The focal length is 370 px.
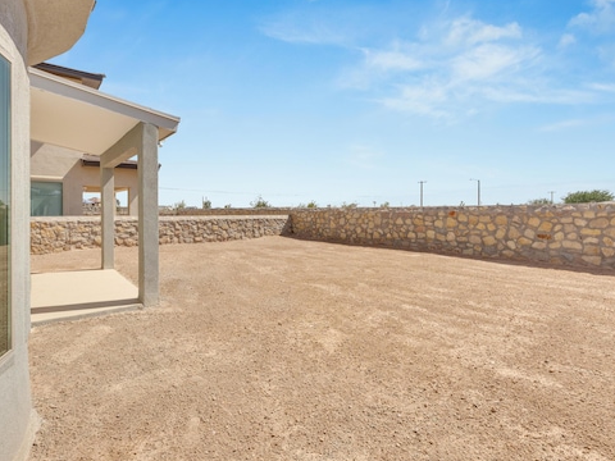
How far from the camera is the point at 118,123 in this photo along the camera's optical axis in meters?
6.21

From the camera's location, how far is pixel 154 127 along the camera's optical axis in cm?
594

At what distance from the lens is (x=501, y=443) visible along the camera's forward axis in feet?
8.55

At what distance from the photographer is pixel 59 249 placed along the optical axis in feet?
40.3

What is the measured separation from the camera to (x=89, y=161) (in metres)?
15.3

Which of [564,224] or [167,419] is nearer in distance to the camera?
[167,419]

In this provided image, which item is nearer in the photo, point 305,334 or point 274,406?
point 274,406

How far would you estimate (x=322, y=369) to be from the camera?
3760 millimetres

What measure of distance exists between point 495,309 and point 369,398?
342cm

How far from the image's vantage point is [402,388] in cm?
335

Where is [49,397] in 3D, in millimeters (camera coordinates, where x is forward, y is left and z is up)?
(3260, 2272, -1465)

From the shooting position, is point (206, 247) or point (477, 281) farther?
point (206, 247)

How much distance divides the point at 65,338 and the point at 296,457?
12.3 feet

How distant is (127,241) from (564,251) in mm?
13966

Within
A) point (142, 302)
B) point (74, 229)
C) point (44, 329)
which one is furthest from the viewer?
point (74, 229)

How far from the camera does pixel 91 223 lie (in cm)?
1292

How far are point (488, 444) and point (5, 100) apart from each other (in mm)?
3991

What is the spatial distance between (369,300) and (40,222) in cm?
1118

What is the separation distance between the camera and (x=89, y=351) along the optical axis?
14.1 feet

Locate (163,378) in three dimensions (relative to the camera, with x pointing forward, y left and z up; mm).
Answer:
(3609, 1405, -1435)

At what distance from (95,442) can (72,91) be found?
4561mm

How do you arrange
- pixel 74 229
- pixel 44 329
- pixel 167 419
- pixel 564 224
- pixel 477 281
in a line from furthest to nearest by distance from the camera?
pixel 74 229 > pixel 564 224 > pixel 477 281 > pixel 44 329 > pixel 167 419

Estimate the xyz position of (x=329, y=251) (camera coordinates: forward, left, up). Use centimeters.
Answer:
(1273, -77, -72)
